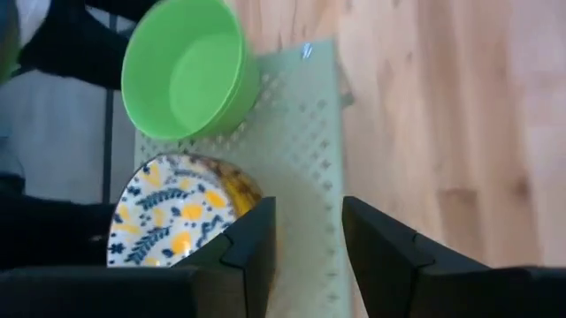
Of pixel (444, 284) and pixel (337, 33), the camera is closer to pixel (444, 284).
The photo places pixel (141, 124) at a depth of 9 inches.
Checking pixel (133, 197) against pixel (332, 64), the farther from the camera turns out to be pixel (332, 64).
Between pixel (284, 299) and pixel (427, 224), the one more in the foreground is pixel (284, 299).
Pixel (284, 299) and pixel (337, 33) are 13 inches apart.
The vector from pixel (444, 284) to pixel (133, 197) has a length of 8 inches.
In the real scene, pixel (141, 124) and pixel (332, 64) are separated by 6 inches, point to point.
